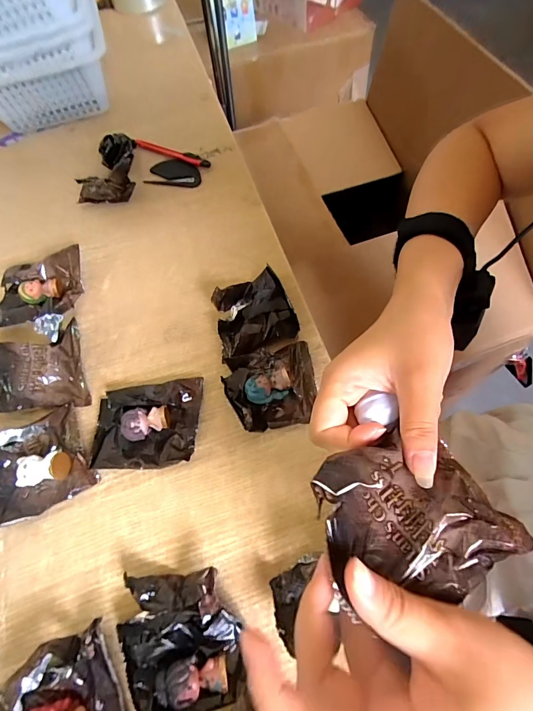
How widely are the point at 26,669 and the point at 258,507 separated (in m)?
0.174

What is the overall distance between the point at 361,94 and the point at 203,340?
1182 millimetres

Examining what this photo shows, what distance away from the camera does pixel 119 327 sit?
39.4cm

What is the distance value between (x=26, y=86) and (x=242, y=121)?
0.865 meters

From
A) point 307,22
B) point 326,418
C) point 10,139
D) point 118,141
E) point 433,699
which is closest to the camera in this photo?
point 433,699

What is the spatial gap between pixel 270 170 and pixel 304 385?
60.3 centimetres

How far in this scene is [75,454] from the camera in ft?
1.079

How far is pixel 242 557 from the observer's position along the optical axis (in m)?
0.300

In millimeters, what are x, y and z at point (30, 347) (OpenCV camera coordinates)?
(-217, -9, 357)

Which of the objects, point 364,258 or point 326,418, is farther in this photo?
point 364,258

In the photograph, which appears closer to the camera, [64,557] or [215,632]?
[215,632]

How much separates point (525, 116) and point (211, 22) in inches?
32.49

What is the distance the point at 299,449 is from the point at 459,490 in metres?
0.158

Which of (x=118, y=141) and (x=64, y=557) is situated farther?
(x=118, y=141)

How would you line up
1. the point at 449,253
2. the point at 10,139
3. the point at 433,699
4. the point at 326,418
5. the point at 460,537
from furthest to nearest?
the point at 10,139 > the point at 449,253 > the point at 326,418 > the point at 460,537 > the point at 433,699

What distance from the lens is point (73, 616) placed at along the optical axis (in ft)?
0.969

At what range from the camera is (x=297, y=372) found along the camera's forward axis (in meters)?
0.343

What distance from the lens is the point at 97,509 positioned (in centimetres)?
32.4

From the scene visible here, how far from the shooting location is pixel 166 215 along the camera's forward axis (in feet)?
1.509

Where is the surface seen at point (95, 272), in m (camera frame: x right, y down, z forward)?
(-0.192, -0.095, 0.427)

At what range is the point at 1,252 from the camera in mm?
448

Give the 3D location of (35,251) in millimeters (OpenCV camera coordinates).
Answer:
(-270, -123, 446)

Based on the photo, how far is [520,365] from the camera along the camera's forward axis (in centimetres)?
59.8
